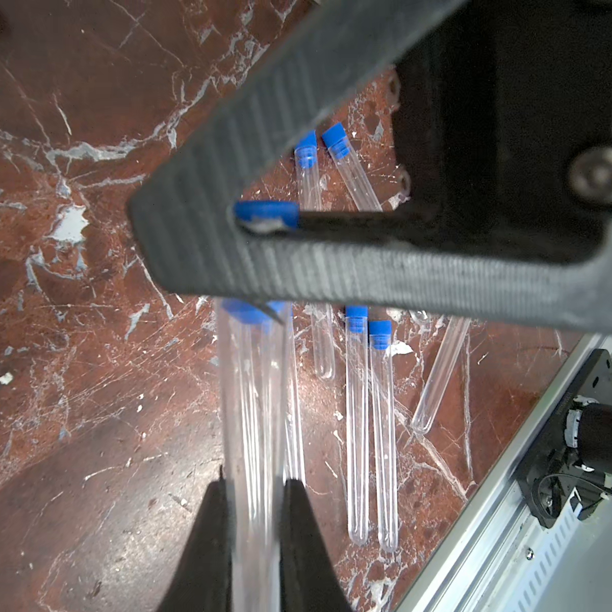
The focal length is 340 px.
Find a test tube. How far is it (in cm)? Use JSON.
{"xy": [380, 328], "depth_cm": 25.2}
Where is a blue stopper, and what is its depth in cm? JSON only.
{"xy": [336, 136], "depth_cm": 24.2}
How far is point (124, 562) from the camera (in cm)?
18.6
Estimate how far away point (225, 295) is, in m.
0.052
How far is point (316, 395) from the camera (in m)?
0.242
